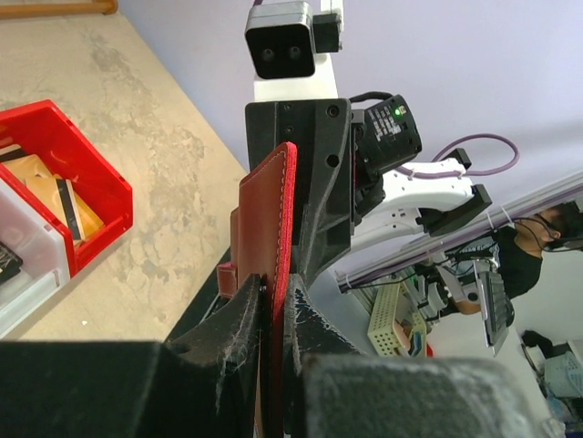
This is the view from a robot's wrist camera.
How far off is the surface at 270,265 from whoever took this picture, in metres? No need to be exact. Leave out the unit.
0.13
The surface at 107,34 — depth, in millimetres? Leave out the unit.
677
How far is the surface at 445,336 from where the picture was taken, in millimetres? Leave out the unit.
3321
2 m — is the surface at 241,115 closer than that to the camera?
yes
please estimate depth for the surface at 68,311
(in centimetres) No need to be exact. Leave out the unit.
41
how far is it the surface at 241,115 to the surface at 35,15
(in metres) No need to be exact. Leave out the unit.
0.41
